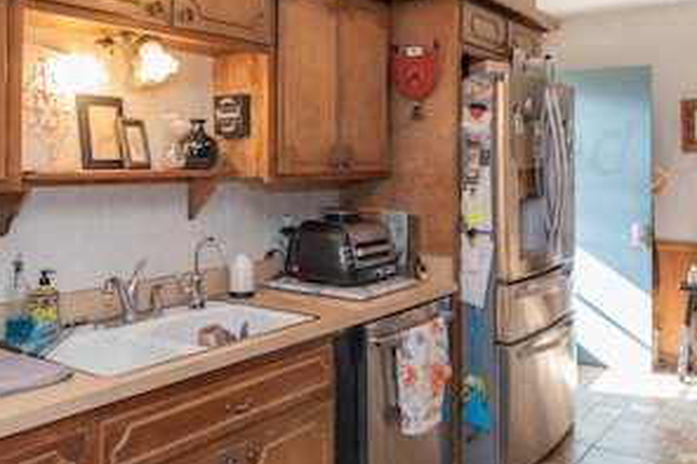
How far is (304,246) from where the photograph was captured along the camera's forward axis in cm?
276

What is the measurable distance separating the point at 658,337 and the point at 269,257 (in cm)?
312

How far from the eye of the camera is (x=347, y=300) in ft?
8.43

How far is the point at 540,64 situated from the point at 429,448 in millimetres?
1899

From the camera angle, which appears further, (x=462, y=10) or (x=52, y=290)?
(x=462, y=10)

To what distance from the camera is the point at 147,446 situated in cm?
172

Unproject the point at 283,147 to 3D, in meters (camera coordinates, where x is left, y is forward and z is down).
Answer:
(0.24, 2.47, -0.32)

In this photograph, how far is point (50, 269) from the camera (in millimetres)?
2100

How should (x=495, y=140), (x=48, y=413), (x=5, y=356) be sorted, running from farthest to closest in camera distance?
1. (x=495, y=140)
2. (x=5, y=356)
3. (x=48, y=413)

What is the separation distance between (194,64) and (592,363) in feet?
11.7

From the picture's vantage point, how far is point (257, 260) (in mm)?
2861

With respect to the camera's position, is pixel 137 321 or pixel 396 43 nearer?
pixel 137 321

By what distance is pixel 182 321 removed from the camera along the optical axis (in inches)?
93.2

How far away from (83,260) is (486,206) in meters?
1.61

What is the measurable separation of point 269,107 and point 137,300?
2.67ft

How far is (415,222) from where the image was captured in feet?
10.00

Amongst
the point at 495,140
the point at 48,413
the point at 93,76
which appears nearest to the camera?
the point at 48,413

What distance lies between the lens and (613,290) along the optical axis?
4.58 metres

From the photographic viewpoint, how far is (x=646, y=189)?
14.3 ft

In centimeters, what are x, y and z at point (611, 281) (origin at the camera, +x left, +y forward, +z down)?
(-169, 458, 30)

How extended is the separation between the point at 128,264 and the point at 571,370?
2.32 meters

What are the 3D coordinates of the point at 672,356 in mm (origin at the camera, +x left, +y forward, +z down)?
(-2162, 4820, 810)
